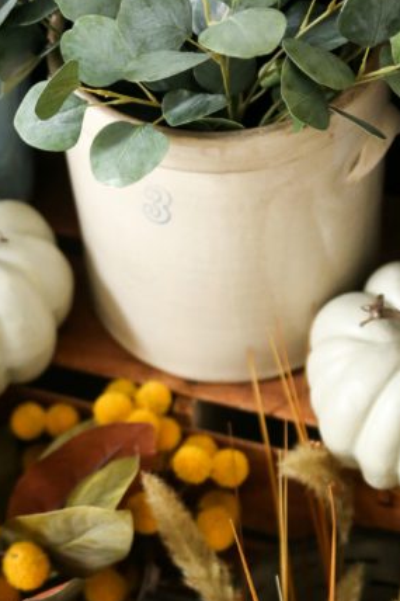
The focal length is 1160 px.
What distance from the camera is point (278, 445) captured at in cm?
103

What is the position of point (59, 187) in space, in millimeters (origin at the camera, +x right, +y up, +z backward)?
(-136, 109, -1116)

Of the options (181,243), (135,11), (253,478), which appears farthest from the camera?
(253,478)

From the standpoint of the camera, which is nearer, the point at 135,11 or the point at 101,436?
the point at 135,11

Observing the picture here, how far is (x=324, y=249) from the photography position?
0.89 meters

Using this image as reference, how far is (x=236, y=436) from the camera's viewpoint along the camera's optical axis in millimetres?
1086

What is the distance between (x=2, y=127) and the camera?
3.26 ft

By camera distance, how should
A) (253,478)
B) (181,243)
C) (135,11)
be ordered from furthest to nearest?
1. (253,478)
2. (181,243)
3. (135,11)

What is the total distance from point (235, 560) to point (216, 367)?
0.22 m

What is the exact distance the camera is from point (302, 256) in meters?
0.88

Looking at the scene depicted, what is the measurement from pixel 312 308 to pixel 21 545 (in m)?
0.30

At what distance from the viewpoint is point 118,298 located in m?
0.96

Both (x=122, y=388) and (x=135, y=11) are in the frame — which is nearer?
(x=135, y=11)

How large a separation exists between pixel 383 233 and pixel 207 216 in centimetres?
28

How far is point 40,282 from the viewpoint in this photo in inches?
37.3

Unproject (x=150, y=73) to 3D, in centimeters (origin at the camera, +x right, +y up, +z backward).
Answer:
(-3, 14, -70)

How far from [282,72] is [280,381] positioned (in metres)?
0.33

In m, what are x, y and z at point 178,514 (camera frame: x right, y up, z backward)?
(-0.01, -0.15, -0.80)

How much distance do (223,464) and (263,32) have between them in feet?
1.26

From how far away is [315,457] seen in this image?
828 millimetres

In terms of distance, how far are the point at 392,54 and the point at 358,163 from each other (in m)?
0.10

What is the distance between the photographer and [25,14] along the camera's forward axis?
810 mm

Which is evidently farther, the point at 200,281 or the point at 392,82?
the point at 200,281
